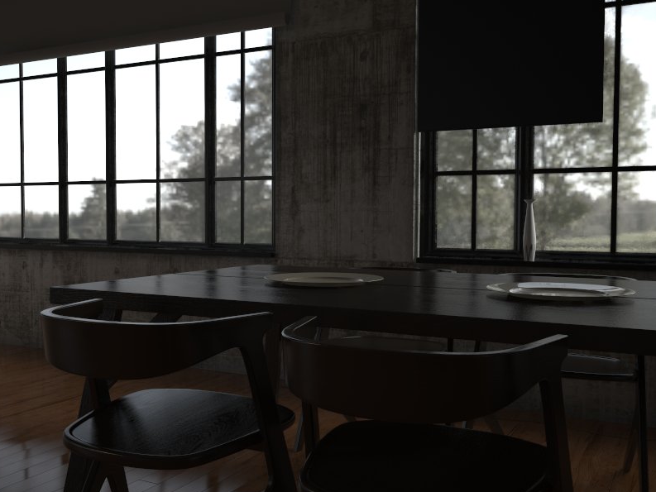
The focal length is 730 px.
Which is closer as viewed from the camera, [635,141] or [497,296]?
[497,296]

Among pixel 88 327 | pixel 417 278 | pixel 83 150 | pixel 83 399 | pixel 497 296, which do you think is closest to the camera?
pixel 88 327

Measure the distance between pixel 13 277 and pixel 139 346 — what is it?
5.66m

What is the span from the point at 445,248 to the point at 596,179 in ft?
3.60

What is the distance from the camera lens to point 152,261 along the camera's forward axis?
6321 mm

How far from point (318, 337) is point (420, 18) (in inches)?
96.7

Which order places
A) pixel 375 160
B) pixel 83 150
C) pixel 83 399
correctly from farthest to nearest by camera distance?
1. pixel 83 150
2. pixel 375 160
3. pixel 83 399

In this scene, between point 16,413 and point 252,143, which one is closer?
point 16,413

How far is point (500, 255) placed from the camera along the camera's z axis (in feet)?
16.6

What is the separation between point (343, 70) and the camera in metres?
5.44

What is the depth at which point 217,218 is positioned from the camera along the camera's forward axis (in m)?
6.12

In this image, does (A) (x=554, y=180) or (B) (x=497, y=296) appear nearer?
(B) (x=497, y=296)

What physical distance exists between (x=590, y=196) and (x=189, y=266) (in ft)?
10.5

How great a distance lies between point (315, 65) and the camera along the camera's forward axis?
18.2ft

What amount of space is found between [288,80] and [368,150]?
88cm

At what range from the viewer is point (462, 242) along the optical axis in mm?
5192

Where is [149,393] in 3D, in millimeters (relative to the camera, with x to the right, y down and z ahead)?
(-700, 576, 2841)

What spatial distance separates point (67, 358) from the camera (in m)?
2.20

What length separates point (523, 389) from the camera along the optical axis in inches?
69.0

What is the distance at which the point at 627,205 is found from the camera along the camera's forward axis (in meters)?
4.71

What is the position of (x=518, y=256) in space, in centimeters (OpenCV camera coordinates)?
(128, 7, 499)

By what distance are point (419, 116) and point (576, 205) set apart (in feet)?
4.01

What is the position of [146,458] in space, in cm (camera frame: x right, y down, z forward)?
(-54, 64, 217)
